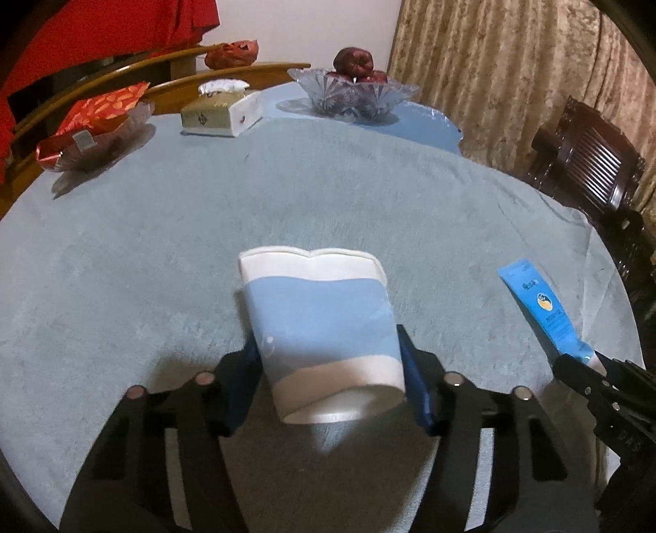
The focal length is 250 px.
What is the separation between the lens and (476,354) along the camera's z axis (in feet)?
0.436

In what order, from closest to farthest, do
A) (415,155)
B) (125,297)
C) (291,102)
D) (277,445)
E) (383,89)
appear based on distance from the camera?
(277,445)
(125,297)
(415,155)
(383,89)
(291,102)

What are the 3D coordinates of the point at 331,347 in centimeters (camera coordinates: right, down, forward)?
(0.0, 2.7, 8.5)

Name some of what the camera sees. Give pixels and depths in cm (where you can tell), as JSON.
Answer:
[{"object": "crushed cup", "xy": [320, 332], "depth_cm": 9.0}, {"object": "dark carved wooden chair", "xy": [591, 163]}, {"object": "pale wall", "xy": [303, 29]}]

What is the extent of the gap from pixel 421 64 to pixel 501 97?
74.6cm

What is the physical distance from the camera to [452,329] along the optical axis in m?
0.144

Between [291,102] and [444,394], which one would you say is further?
[291,102]

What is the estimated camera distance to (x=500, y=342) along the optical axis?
0.138 m

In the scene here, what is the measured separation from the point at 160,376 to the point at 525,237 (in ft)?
1.135

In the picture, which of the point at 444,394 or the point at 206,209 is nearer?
the point at 444,394

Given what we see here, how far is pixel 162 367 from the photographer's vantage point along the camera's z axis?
11.0 centimetres

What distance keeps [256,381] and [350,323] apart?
4.6cm

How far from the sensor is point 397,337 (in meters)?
0.101

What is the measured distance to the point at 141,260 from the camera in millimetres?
156

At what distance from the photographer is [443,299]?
0.523ft

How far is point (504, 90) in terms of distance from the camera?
3.900 ft

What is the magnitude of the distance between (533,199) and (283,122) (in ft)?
1.319

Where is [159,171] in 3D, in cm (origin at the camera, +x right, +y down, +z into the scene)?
(-21.5, -12.2, 24.7)
